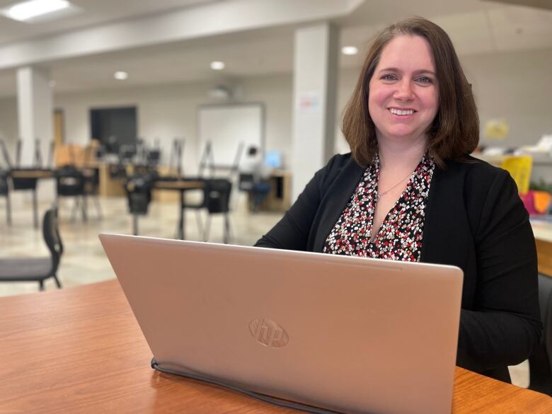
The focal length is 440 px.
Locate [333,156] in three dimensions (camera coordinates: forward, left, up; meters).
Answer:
(1.27, -0.16, 0.14)

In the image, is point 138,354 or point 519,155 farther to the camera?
point 519,155

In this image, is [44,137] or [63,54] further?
[44,137]

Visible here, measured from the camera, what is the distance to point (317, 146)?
16.6 ft

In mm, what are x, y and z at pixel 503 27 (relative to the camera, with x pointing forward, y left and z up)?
(5707, -2922, 2308)

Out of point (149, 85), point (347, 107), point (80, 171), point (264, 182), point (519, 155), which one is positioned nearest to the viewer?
point (347, 107)

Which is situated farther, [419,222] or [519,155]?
[519,155]

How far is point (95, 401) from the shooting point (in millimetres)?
647

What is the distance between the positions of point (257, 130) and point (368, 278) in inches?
387

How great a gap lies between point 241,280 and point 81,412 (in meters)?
0.30

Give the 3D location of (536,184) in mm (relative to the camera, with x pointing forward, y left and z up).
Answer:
(2816, -1648, 144)

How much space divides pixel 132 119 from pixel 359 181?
40.2 feet

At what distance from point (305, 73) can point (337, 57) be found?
1.47 feet

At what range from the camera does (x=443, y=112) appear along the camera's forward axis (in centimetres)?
99

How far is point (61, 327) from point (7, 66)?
902 cm

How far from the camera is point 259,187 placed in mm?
7996

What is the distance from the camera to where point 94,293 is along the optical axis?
3.80 feet

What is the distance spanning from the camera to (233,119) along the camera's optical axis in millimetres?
10414

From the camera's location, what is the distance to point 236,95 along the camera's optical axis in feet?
33.9

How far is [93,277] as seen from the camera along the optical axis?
12.4 feet

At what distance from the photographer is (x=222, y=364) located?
0.66m

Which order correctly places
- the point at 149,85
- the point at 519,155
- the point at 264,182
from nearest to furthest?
the point at 519,155 < the point at 264,182 < the point at 149,85

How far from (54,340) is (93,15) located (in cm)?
636
